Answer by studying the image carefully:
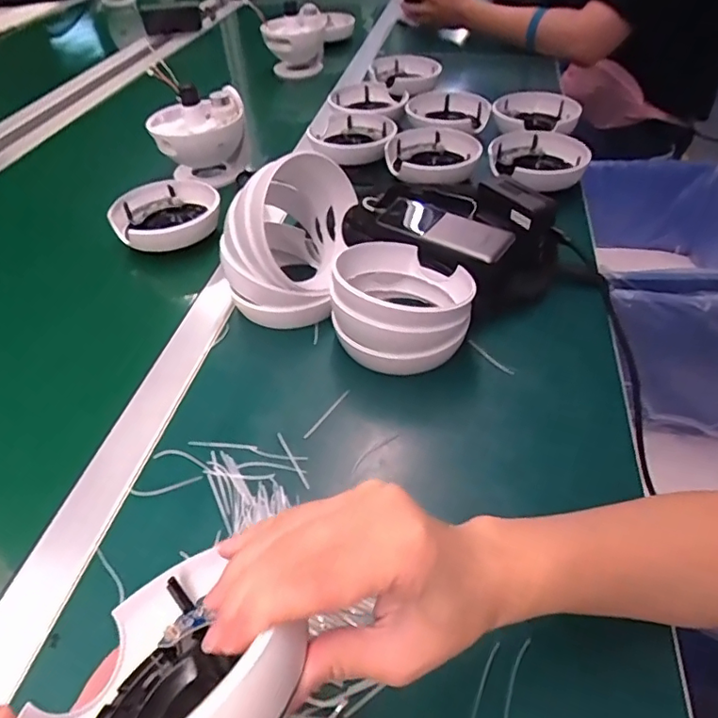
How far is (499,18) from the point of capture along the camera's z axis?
109.1cm

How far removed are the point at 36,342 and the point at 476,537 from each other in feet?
2.903

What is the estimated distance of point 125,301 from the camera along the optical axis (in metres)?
0.926

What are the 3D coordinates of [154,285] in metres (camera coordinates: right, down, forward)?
(-0.347, -0.124, 0.922)

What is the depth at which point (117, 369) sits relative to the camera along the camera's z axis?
951 millimetres

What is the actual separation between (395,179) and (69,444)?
2.317 feet

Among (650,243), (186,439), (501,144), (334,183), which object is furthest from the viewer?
(650,243)

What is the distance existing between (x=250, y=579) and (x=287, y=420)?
0.221 m

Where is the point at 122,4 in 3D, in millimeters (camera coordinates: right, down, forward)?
(-714, -1069, 1639)

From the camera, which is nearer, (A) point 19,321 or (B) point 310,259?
(B) point 310,259

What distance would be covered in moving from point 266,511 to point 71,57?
1.850 meters

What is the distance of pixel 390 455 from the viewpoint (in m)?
0.392

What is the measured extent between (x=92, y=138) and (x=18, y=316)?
0.308 meters

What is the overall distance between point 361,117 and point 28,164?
0.524m

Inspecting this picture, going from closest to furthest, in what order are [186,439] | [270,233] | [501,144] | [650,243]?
[186,439] → [270,233] → [501,144] → [650,243]

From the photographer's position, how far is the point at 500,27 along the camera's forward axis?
1088 mm

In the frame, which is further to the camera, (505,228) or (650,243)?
(650,243)

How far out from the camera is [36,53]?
1.593 m

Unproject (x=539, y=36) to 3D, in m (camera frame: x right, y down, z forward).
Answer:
(0.355, -0.636, 1.071)

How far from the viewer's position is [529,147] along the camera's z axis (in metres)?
0.699

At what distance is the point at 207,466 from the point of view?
38.9 cm

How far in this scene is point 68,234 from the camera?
0.888 metres

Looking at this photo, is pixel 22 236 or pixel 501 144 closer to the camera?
pixel 501 144
